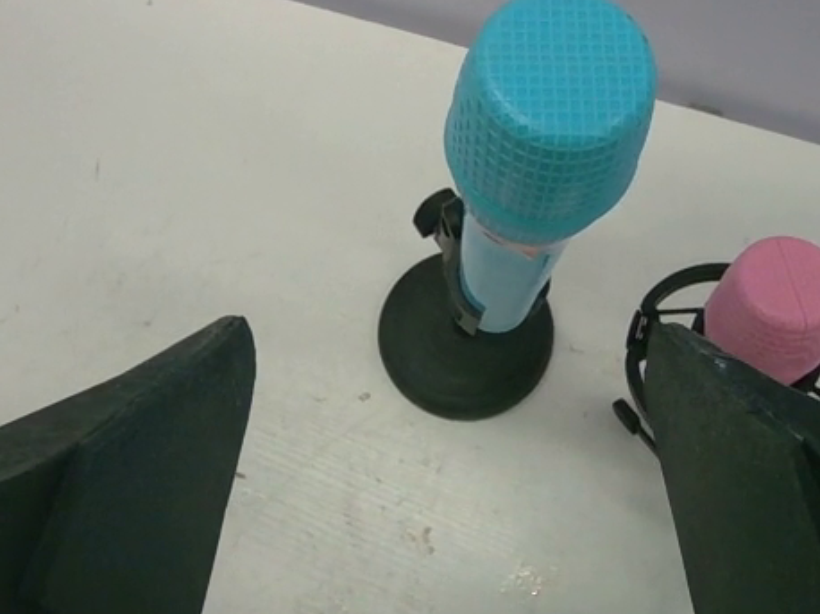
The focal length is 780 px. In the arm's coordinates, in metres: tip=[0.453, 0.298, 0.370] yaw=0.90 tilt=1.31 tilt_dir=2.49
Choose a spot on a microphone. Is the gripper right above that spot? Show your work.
Microphone: pixel (550, 113)
Spot straight below the gripper: (485, 515)
Error right in the image ~ 0.021 m
Error up in the image ~ 0.037 m
Image right, in the arm's axes = (cos(yaw), sin(yaw)) = (cos(0.90), sin(0.90)) = (0.622, 0.783)
Image up, in the arm's axes = (-sin(yaw), cos(yaw)) = (-0.783, 0.622)
Move = error right * image right + error up * image up = 0.021 * (0.622, 0.783) + 0.037 * (-0.783, 0.622) = (-0.016, 0.039) m
Target = tip + move = (0.453, 0.298) + (-0.016, 0.039) = (0.437, 0.337) m
Length of the move = sqrt((-0.016)**2 + 0.039**2) = 0.042 m
Lined up (within 0.02 m)? 0.042 >= 0.02, so no
